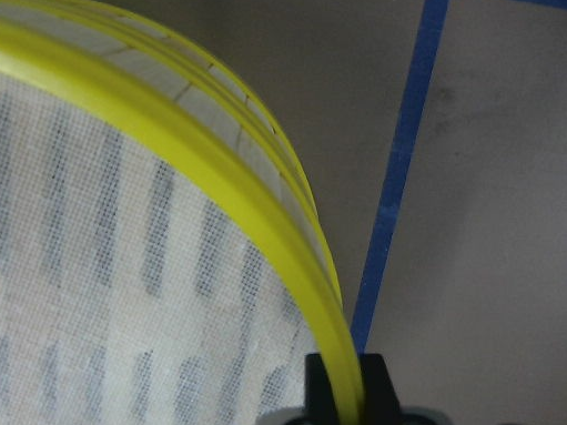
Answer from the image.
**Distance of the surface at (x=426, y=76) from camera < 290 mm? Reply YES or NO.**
YES

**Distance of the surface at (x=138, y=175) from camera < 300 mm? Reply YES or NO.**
YES

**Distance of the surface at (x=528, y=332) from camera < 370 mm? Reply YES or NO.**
YES

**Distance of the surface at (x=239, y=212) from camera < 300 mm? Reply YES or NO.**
YES

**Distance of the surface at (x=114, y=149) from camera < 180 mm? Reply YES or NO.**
YES

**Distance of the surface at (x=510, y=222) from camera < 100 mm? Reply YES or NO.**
NO

